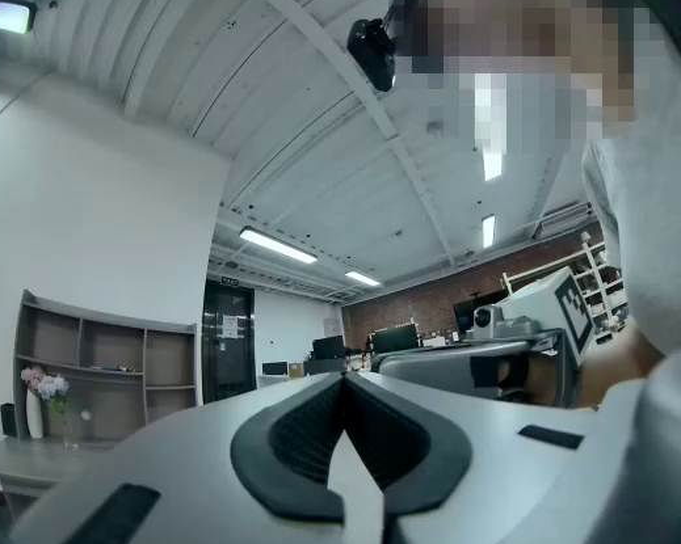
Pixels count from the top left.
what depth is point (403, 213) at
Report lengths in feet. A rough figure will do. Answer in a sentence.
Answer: The scene depth at point (403, 213) is 9 feet.
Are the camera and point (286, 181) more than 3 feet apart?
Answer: yes
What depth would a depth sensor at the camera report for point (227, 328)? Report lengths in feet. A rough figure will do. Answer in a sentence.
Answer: Point (227, 328) has a depth from the camera of 10 feet.
